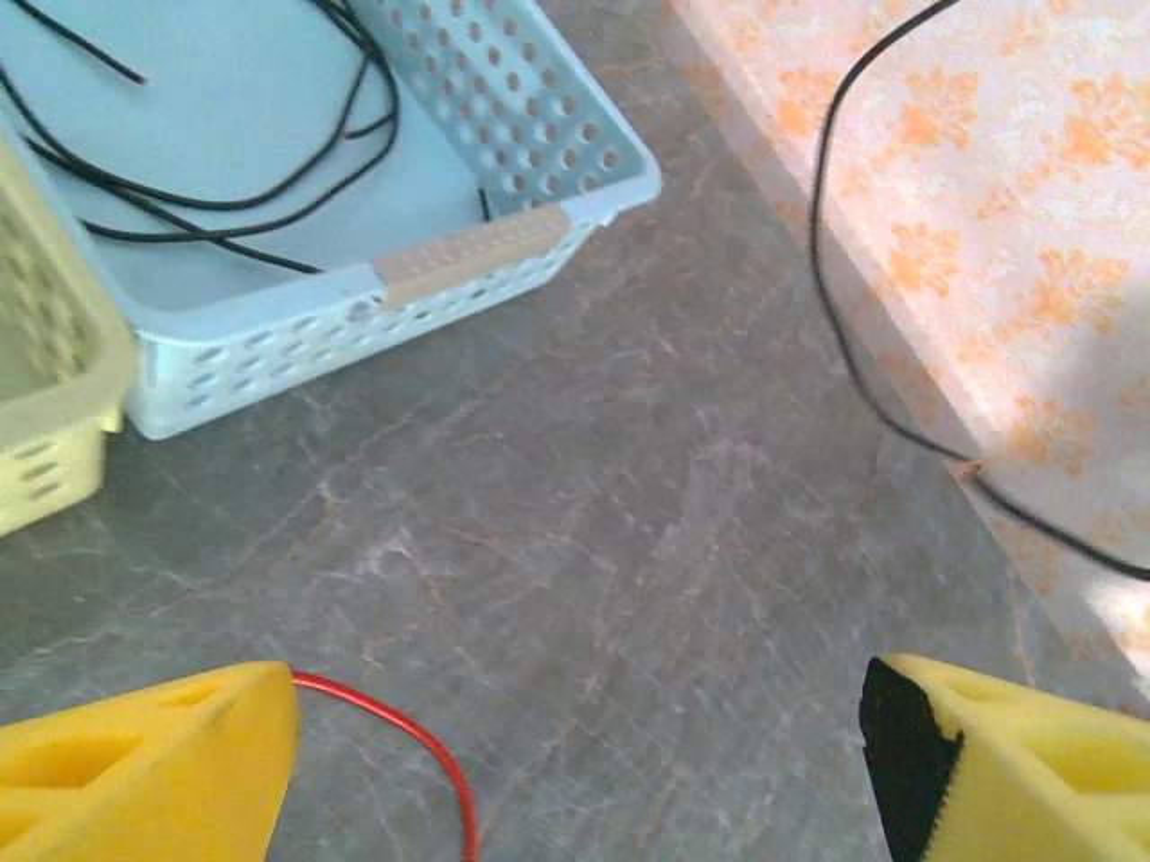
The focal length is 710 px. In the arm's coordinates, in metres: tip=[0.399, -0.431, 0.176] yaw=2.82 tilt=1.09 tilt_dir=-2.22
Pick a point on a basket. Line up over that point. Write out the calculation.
Basket: pixel (509, 117)
Spot straight below the gripper: (314, 783)
Error right in the image ≈ 0.028 m
Error up in the image ≈ 0.271 m
Image right, in the arm's axes = (cos(yaw), sin(yaw)) = (cos(2.82), sin(2.82)) = (-0.949, 0.316)
Image up, in the arm's axes = (-sin(yaw), cos(yaw)) = (-0.316, -0.949)
Move = error right × image right + error up × image up = 0.028 × (-0.949, 0.316) + 0.271 × (-0.316, -0.949) = (-0.112, -0.248) m
Target = tip + move = (0.399, -0.431) + (-0.112, -0.248) = (0.287, -0.679) m
Length of the move = √((-0.112)² + (-0.248)²) = 0.272 m
Lined up before moving (within 0.02 m)? 0.272 ≥ 0.02, so no
